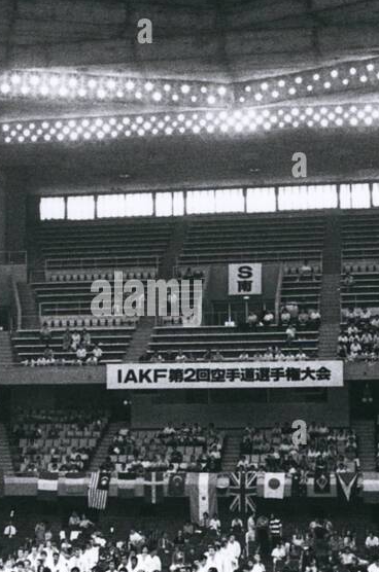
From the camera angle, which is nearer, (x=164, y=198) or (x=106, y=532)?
(x=106, y=532)

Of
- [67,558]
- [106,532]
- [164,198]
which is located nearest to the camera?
[67,558]

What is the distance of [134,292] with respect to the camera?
32157mm

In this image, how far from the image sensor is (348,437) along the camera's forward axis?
28617 millimetres

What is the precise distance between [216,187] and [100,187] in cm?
387

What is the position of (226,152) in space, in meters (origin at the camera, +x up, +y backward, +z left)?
(4.07, -33.64, -1.11)

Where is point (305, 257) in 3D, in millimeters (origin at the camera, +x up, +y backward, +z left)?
(841, -33207, -3503)

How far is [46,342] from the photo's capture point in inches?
1256

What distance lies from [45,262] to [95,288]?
4.39 meters

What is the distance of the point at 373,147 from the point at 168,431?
34.8ft

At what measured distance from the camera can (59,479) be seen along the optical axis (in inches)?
1075

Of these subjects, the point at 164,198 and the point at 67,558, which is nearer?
the point at 67,558

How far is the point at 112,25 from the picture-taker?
29.5m

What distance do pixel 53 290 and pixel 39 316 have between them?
3.51ft

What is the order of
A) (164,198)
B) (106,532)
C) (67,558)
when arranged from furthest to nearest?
(164,198) > (106,532) > (67,558)

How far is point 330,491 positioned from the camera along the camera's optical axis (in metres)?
25.5

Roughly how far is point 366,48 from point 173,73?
5499 millimetres

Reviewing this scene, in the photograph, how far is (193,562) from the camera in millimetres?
21164

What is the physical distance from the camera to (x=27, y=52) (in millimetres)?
30971

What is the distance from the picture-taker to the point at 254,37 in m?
30.2

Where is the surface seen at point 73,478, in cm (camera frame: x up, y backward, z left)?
(-491, -2728, 295)

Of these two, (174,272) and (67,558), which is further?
(174,272)

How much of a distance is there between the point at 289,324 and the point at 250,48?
772 centimetres
